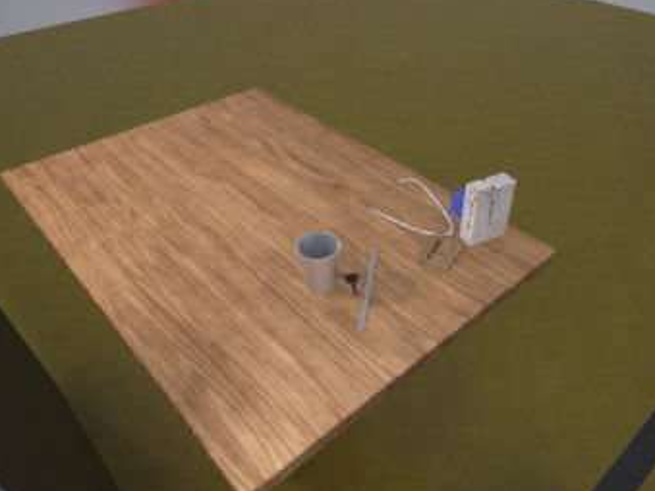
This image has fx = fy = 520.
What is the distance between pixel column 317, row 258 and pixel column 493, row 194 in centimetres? Roughly 34 cm.
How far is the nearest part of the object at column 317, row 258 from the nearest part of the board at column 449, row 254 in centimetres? Roughly 15 cm.
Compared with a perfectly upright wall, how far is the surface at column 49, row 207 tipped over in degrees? Roughly 90 deg.
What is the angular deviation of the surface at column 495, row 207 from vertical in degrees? Roughly 0 deg.
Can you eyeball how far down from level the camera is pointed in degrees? Roughly 39 deg.
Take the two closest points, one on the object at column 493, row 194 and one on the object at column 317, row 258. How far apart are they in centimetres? Roughly 26 cm.
